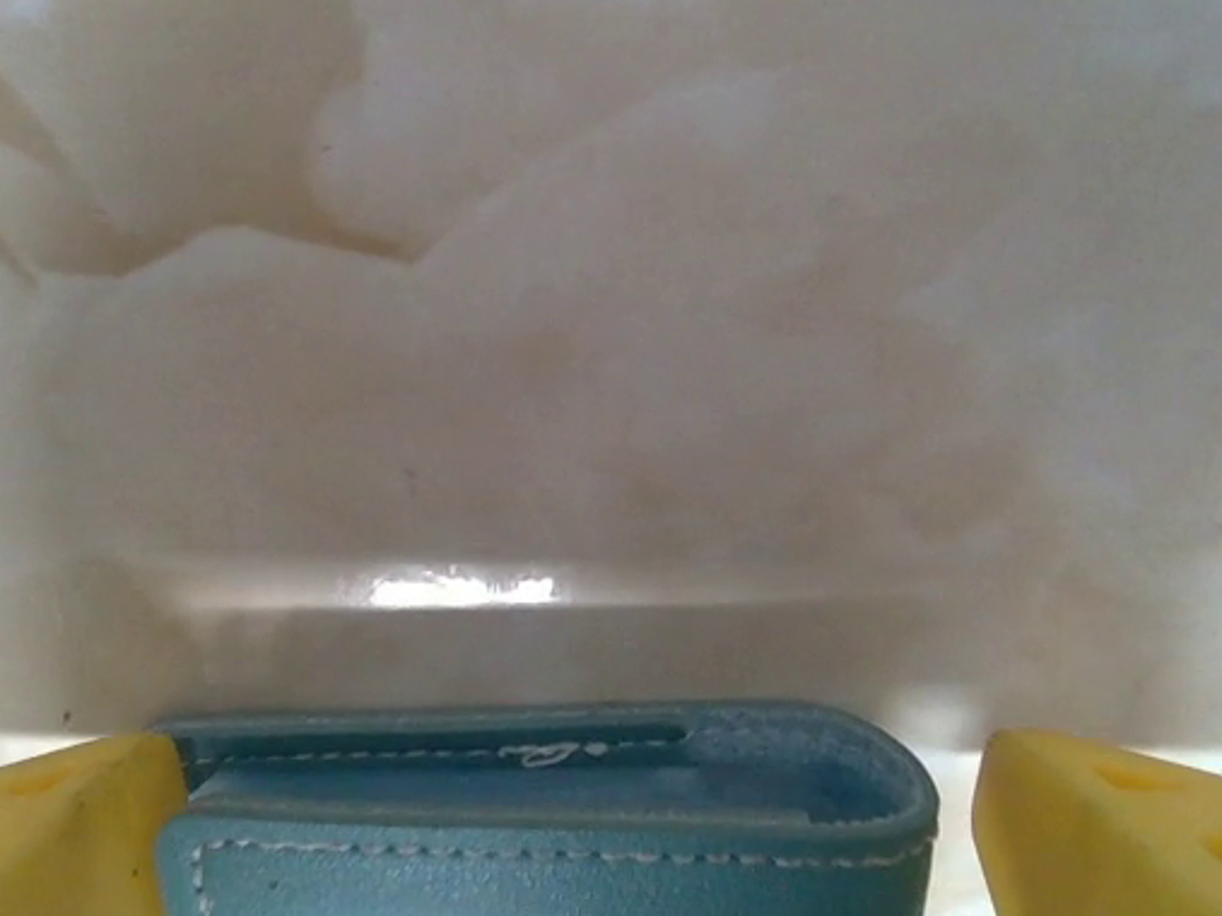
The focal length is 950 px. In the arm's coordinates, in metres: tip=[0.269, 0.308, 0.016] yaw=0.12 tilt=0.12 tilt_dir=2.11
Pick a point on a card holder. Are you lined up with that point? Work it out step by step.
Card holder: at (707, 844)
Where the gripper would land: (582, 778)
Error right in the picture ≈ 0.011 m
Error up in the picture ≈ 0.004 m
Picture right, in the arm's axes = (cos(yaw), sin(yaw)) = (cos(0.12), sin(0.12)) = (0.993, 0.120)
Picture up, in the arm's axes = (-sin(yaw), cos(yaw)) = (-0.120, 0.993)
Move = error right × picture right + error up × picture up = 0.011 × (0.993, 0.120) + 0.004 × (-0.120, 0.993) = (0.010, 0.005) m
New position = tip + move = (0.269, 0.308) + (0.010, 0.005) = (0.279, 0.313) m
Length of the move = √(0.010² + 0.005²) = 0.011 m
Lined up (within 0.02 m)? 0.011 < 0.02, so yes
